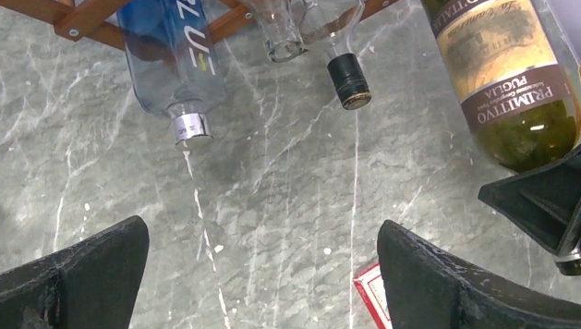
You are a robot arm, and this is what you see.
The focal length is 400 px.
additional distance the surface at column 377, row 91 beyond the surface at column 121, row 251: 37.8 centimeters
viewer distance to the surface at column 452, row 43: 31.6 centimeters
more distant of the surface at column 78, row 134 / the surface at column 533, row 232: The surface at column 78, row 134
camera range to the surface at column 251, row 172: 42.0 centimeters
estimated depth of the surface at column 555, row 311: 6.7 centimeters
